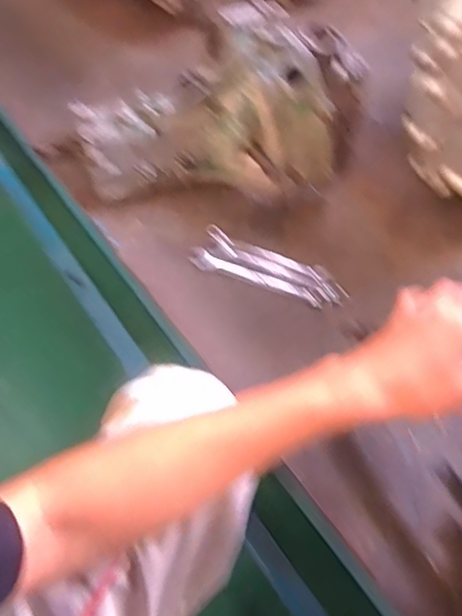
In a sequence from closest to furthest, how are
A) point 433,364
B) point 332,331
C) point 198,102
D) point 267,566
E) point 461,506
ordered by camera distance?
point 433,364, point 461,506, point 332,331, point 198,102, point 267,566

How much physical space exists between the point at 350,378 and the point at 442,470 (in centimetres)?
17.2

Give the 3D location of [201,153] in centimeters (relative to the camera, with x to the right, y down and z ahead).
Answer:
(-3.7, -20.2, 69.2)

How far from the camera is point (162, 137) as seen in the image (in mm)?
679

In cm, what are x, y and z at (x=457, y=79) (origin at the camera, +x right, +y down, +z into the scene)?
(23.6, -23.9, 53.8)

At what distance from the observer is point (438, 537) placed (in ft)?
1.592

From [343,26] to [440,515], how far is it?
935 millimetres

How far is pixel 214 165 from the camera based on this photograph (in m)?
0.699

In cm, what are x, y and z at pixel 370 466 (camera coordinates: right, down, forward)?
(13.8, 15.3, 54.0)

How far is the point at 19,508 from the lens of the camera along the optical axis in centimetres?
36.4

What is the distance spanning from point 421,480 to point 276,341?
20.4 centimetres

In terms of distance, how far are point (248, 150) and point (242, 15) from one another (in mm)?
194

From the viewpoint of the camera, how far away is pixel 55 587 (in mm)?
421

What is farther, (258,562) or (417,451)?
(258,562)

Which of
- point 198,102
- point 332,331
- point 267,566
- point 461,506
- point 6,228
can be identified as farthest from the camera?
point 6,228

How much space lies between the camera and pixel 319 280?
635mm

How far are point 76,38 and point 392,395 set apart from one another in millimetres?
900

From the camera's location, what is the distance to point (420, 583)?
471 millimetres

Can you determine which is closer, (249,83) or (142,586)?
(142,586)

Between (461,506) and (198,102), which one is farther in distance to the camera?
(198,102)

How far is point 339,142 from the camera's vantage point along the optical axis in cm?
77.8

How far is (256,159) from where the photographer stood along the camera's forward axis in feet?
2.230

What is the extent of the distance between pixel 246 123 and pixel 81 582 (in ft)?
1.670
